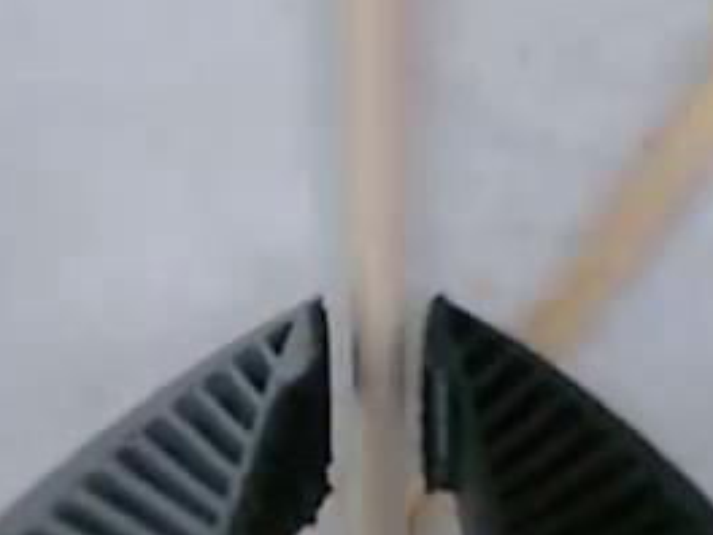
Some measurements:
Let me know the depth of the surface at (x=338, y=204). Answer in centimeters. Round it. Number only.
15
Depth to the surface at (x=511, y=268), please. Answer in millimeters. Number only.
149
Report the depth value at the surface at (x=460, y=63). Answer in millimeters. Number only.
137
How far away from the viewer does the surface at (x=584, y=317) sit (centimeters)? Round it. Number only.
15
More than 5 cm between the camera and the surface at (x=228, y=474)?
Yes.
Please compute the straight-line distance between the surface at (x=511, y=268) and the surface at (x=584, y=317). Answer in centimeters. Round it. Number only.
1
